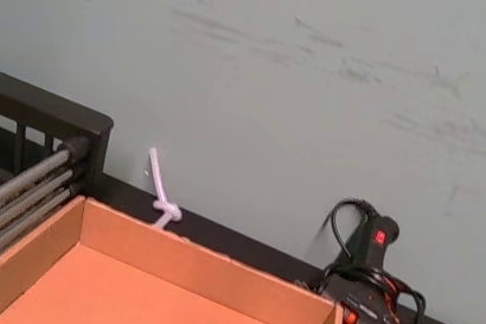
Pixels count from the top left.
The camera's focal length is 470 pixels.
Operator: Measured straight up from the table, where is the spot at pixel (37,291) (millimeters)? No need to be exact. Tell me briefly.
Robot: It's 0 millimetres up.
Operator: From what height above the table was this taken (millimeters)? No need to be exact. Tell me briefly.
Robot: It's 227 millimetres up.
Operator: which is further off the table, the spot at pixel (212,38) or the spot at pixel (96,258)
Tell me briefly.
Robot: It's the spot at pixel (212,38).
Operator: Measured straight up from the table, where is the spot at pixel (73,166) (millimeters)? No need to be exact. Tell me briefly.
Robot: Its height is 65 millimetres.
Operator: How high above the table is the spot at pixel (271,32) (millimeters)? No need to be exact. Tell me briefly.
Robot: Its height is 166 millimetres.
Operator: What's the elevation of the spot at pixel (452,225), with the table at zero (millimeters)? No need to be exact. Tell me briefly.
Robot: Its height is 81 millimetres.
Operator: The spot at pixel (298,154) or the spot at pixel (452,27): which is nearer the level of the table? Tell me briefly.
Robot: The spot at pixel (298,154) is lower.
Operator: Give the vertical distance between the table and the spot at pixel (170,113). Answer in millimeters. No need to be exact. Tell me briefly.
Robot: It's 77 millimetres up.
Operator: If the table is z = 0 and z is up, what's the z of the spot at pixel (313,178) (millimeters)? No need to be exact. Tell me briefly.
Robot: Its height is 73 millimetres.
